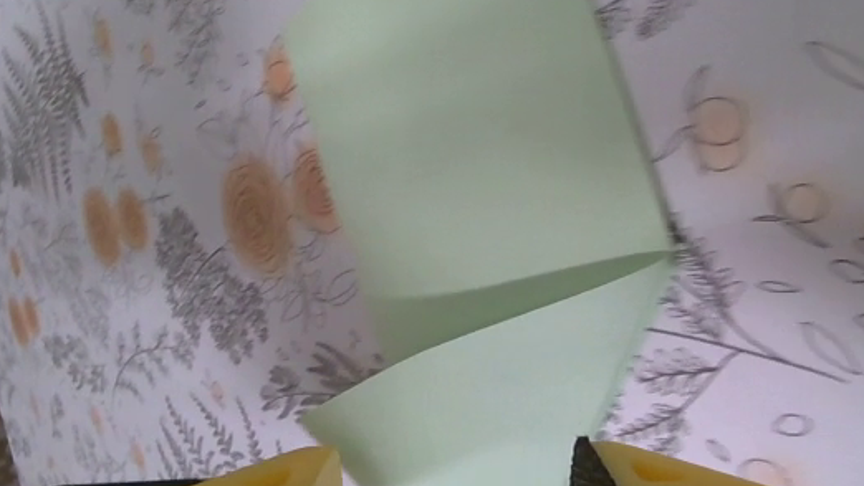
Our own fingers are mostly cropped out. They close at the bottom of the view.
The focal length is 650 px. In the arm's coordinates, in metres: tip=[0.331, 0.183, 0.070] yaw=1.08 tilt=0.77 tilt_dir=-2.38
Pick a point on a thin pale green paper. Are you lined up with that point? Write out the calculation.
Thin pale green paper: at (487, 167)
Going straight down, the gripper lands at: (646, 349)
Gap right in the image ≈ -0.042 m
Gap up in the image ≈ 0.036 m
Image right, in the arm's axes = (cos(yaw), sin(yaw)) = (cos(1.08), sin(1.08)) = (0.471, 0.882)
Image up, in the arm's axes = (-sin(yaw), cos(yaw)) = (-0.882, 0.471)
Move = gap right · image right + gap up · image up = -0.042 · (0.471, 0.882) + 0.036 · (-0.882, 0.471) = (-0.052, -0.020) m
Goal = tip + move = (0.331, 0.183) + (-0.052, -0.020) = (0.279, 0.163) m
Distance to move = √((-0.052)² + (-0.020)²) = 0.056 m
Lined up (within 0.02 m)? 0.056 ≥ 0.02, so no
